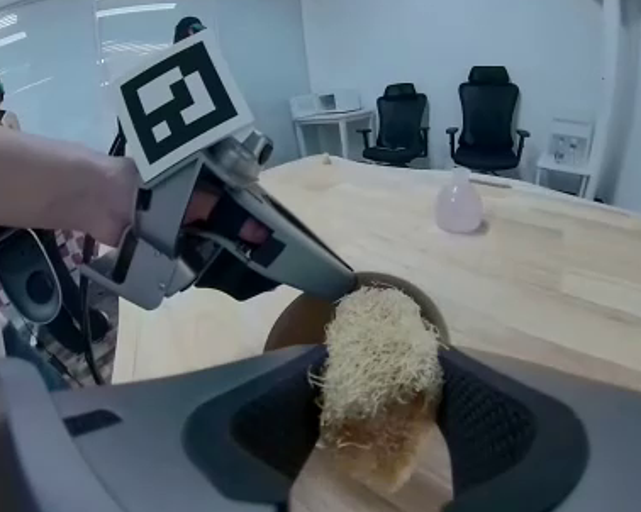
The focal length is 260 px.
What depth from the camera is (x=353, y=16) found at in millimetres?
2108

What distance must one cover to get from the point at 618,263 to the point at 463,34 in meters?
2.49

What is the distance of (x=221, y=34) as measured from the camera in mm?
2026

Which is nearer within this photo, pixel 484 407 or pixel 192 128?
pixel 484 407

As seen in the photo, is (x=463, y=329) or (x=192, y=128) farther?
(x=463, y=329)

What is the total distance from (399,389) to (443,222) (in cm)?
34.7

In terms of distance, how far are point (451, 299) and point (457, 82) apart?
8.094 ft

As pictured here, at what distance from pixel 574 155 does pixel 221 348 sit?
7.520ft

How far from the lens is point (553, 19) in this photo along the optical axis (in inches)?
35.93

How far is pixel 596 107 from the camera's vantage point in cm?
102.0

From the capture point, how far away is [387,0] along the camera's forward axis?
1.77 meters

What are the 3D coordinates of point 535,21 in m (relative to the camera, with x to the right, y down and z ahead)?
(1.589, -1.852, 1.027)

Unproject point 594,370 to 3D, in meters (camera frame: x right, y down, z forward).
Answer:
(0.221, 0.110, 0.132)

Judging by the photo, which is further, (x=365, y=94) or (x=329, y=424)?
(x=365, y=94)

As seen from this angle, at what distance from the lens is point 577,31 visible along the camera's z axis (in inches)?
32.67

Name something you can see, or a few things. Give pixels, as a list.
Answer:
- bowl (295, 321)

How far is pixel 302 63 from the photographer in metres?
2.76

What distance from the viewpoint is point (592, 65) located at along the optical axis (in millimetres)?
882
